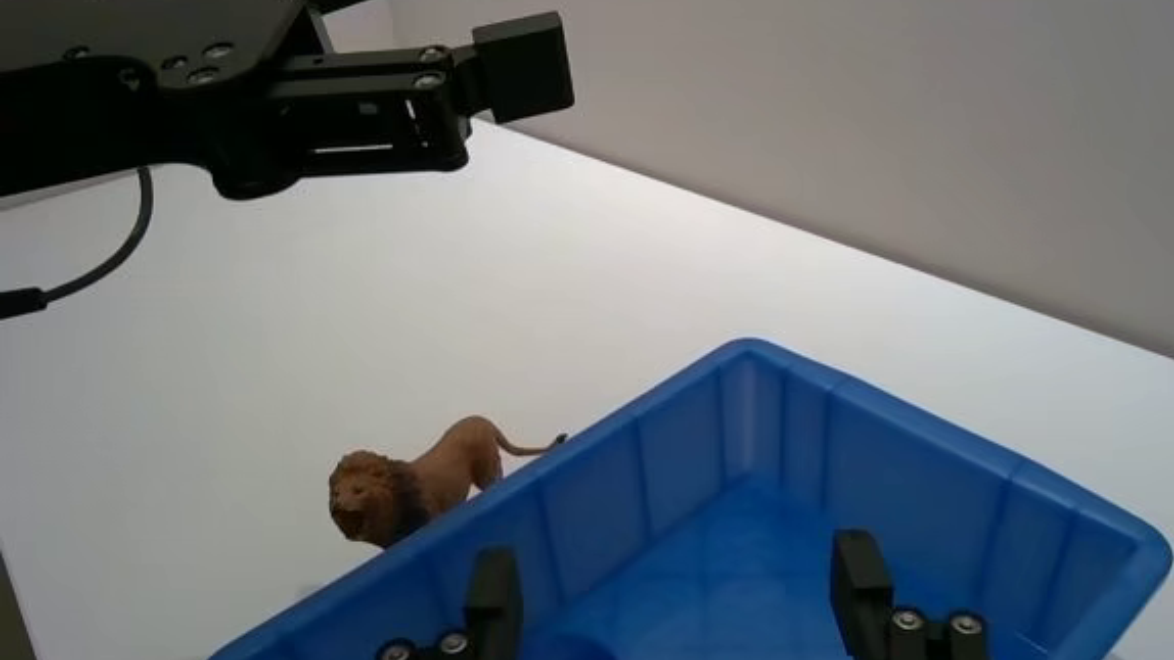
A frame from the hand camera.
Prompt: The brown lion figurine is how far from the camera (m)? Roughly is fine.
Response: Approx. 0.30 m

